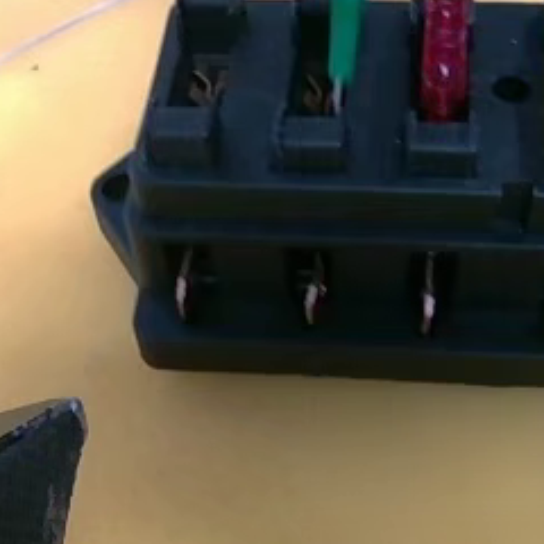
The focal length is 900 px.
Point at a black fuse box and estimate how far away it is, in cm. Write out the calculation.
Pixel: (506, 245)
Edges: (500, 384), (517, 4)
Size in pixels = sqrt((517 - 500)^2 + (384 - 4)^2) = 380 px
Physical size ≈ 5.2 cm
Distance from the camera = focal length * physical size / size in pixels = 900 * 5.2 / 380 = 12.3 cm
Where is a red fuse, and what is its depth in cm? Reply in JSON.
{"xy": [445, 7], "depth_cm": 11.6}
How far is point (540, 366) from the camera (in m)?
0.122
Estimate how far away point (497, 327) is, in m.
0.122
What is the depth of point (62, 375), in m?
0.128
